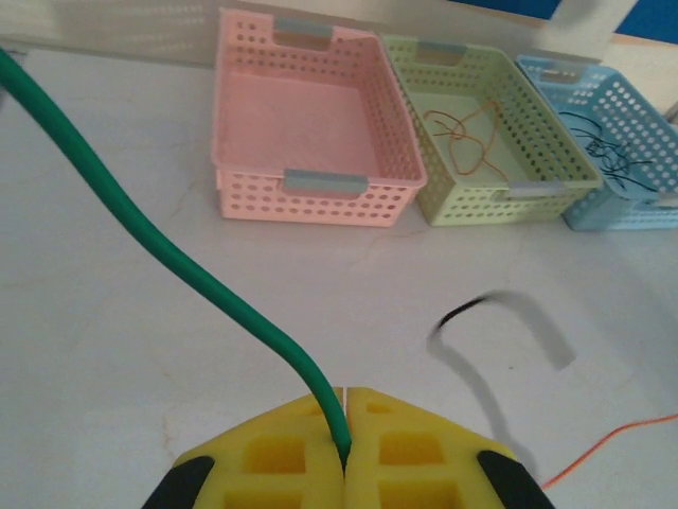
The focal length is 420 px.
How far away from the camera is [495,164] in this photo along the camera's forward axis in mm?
590

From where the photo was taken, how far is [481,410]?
37.5 centimetres

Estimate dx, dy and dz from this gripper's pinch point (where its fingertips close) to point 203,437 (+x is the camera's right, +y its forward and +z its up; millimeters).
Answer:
(-104, 219, -103)

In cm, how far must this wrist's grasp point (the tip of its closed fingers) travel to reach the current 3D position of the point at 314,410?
1.5

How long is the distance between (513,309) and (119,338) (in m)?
0.386

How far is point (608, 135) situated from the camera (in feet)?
2.292

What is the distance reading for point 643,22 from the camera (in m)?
0.665

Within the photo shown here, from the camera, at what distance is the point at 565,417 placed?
0.390 meters

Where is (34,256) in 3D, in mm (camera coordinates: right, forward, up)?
(-270, 365, -2)

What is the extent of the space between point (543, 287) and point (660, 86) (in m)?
0.591

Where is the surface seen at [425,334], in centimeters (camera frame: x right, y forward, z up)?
(8.4, 40.9, -7.9)

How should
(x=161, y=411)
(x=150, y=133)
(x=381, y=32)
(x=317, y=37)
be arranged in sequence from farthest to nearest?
(x=381, y=32), (x=317, y=37), (x=150, y=133), (x=161, y=411)

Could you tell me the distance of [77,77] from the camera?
19.98 inches

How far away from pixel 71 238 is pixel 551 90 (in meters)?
0.728

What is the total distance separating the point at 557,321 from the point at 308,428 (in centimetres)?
45.7

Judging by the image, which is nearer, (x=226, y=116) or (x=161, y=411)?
(x=161, y=411)

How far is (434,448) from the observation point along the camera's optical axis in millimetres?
69

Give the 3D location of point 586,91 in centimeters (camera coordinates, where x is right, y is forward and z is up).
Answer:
(42.6, 71.2, 28.0)

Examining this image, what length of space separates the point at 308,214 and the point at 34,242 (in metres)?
0.253

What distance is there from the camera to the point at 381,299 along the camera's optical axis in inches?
16.54

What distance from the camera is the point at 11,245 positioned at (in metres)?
0.366

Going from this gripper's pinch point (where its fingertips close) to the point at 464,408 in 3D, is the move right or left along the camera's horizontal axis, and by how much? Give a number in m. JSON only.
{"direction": "right", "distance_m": 0.111}

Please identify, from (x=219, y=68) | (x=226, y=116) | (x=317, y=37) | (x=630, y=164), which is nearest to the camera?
(x=219, y=68)

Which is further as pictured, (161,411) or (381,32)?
(381,32)

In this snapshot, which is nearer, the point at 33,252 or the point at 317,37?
the point at 33,252

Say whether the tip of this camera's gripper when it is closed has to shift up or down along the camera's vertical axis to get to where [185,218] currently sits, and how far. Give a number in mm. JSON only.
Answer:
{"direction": "up", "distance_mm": 70}

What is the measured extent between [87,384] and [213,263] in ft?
0.471
